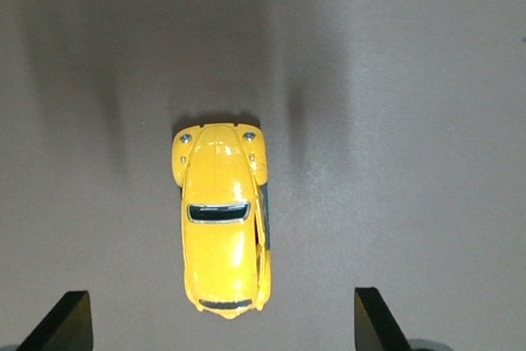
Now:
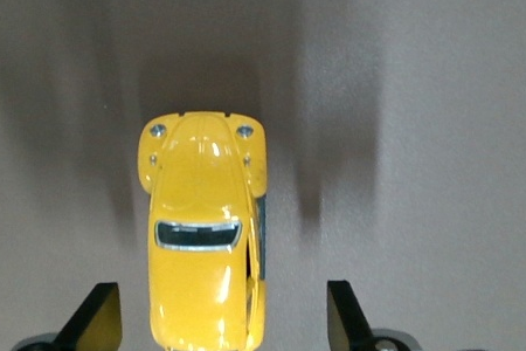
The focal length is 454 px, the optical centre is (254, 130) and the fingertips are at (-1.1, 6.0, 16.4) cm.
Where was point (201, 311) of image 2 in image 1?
[223, 270]
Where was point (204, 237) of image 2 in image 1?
[223, 214]
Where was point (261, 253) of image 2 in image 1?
[266, 227]
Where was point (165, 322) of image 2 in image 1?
[197, 281]
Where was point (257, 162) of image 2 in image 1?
[259, 157]
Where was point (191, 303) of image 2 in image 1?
[215, 264]
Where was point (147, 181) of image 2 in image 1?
[179, 176]
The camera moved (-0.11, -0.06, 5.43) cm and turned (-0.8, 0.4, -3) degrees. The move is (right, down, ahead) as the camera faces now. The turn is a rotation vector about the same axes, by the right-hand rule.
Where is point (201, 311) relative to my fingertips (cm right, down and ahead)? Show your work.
Match in image 1: (223, 270)
Lens distortion: small
Corrected for the turn = (223, 270) rotated by (0.8, -0.4, 3) degrees = (213, 261)
Disparity in y = 261 − 311 = -50 px
Pixels from centre = 261 − 130 = 131 px
Depth = (focal length × move down − pixels from centre × move ahead) ÷ disparity = (454 × (-0.06) − 131 × 5.43) ÷ (-50) = (-27.24 − 711.33) ÷ (-50) = -738.57 ÷ (-50) = 14.8 cm
Right of the camera = (x − centre x) × depth ÷ focal length = (201 − 254) × 14.8 ÷ 454 = -1.7 cm
Down from the camera = (y − centre y) × depth ÷ focal length = (311 − 130) × 14.8 ÷ 454 = 5.9 cm
Offset = (right, down, depth) − fingertips = (-1.7, 5.9, 14.8) − (-1.1, 6.0, 16.4) = (-0.6, -0.1, -1.6) cm
Would closing now pinch that exact spot? yes
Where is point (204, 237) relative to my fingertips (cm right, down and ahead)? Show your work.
Match in image 1: (223, 214)
Lens distortion: small
Corrected for the turn = (223, 214) rotated by (0.8, -0.4, 3) degrees = (216, 206)
Disparity in y = 206 − 237 = -31 px
Pixels from centre = 206 − 130 = 76 px
Depth = (focal length × move down − pixels from centre × move ahead) ÷ disparity = (454 × (-0.06) − 76 × 5.43) ÷ (-31) = (-27.24 − 412.68) ÷ (-31) = -439.92 ÷ (-31) = 14.2 cm
Right of the camera = (x − centre x) × depth ÷ focal length = (204 − 254) × 14.2 ÷ 454 = -1.6 cm
Down from the camera = (y − centre y) × depth ÷ focal length = (237 − 130) × 14.2 ÷ 454 = 3.3 cm
Offset = (right, down, depth) − fingertips = (-1.6, 3.3, 14.2) − (-1.1, 6.0, 16.4) = (-0.5, -2.7, -2.2) cm
Would closing now pinch that exact spot? no
